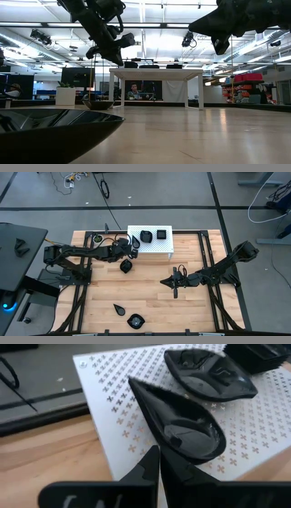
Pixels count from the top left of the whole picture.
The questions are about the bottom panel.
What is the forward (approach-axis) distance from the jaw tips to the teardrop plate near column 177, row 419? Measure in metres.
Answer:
It's 0.026 metres.
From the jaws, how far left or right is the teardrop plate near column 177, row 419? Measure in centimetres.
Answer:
I'd say 1.6 centimetres to the right.
